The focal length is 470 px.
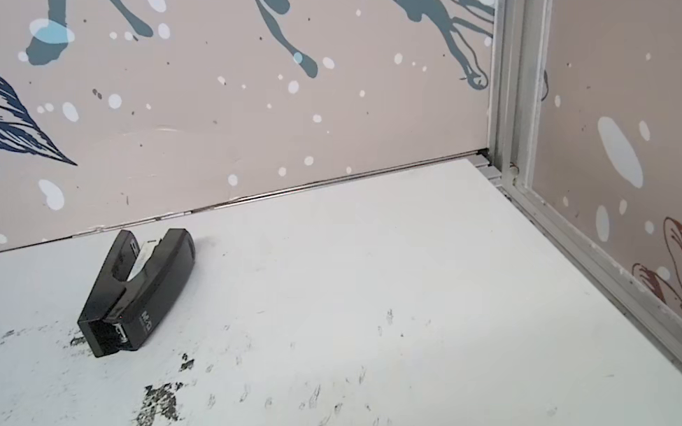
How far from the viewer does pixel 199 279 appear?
0.360m

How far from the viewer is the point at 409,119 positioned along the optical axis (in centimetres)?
50.0

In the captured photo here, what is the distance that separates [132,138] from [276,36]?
16.0cm

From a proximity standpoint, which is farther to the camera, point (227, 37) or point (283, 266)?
point (227, 37)

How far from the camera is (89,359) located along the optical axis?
30.2cm

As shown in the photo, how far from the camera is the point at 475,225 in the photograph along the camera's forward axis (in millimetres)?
374

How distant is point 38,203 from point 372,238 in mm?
320

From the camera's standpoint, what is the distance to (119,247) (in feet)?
1.155

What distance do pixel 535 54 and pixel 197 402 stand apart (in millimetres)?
409

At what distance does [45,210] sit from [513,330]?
43.5cm

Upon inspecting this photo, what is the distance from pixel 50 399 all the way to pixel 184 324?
8.3cm

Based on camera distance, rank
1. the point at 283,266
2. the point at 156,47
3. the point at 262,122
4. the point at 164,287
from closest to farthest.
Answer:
the point at 164,287, the point at 283,266, the point at 156,47, the point at 262,122

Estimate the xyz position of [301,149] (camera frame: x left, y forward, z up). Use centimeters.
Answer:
(3.8, 49.3, 5.7)

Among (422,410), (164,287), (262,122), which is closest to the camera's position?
(422,410)

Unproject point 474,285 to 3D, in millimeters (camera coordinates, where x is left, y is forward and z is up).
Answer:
(-92, 314, -47)

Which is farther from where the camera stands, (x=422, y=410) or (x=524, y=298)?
(x=524, y=298)

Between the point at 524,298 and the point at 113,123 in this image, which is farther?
the point at 113,123

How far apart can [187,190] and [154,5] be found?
151mm

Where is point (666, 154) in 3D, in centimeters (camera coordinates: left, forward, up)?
(-22.6, 31.7, 3.7)

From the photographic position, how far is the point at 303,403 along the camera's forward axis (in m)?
0.250

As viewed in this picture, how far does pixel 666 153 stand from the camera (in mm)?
318

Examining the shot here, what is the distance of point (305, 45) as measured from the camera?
1.500 feet

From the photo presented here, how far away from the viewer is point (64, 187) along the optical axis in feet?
1.531
